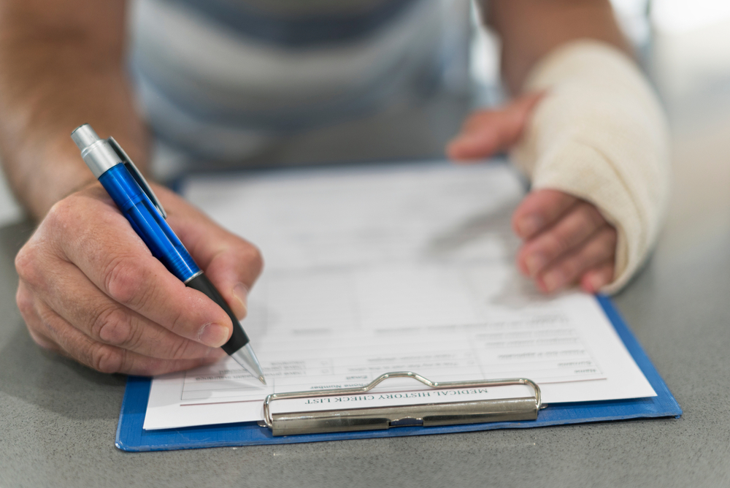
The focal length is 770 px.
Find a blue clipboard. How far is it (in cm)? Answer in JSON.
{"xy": [264, 436], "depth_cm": 31.2}
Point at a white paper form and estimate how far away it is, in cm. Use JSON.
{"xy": [393, 297], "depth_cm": 39.3}
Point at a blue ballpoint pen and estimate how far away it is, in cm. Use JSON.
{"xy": [156, 229], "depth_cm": 32.8}
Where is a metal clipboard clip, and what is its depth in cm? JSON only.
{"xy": [402, 413], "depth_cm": 31.8}
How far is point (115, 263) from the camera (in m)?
0.32
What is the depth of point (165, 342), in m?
0.33
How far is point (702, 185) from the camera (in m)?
0.51
